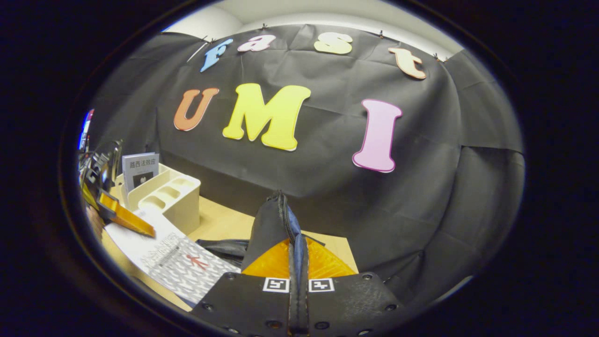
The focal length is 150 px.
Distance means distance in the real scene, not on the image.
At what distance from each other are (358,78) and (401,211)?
2.069 feet

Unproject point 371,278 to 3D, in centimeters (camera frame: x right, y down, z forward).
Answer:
(4.2, 6.1, 6.1)

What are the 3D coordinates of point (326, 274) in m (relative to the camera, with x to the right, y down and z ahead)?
(0.020, 0.064, 0.078)

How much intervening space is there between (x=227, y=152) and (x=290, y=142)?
287 mm

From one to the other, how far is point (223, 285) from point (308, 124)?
0.56m

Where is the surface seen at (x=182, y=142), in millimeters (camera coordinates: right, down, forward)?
(-627, -248, 655)

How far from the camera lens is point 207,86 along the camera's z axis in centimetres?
59.3

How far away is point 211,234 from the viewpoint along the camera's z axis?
46.3 cm

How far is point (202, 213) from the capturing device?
1.875ft

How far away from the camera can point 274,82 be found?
52.5 centimetres

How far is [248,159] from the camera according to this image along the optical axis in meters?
0.60

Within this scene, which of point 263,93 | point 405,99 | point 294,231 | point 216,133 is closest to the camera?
point 294,231

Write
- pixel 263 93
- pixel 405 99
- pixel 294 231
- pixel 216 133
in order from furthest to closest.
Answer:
pixel 216 133 → pixel 263 93 → pixel 405 99 → pixel 294 231

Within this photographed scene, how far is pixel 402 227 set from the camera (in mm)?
488

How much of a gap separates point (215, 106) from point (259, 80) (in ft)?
0.86

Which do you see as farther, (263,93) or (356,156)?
(263,93)

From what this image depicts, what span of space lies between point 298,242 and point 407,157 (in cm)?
53.9

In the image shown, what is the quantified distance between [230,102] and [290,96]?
0.952ft

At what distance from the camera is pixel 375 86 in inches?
17.15

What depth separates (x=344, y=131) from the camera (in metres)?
0.49

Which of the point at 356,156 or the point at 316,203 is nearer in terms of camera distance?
the point at 356,156

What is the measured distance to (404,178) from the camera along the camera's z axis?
0.46 m
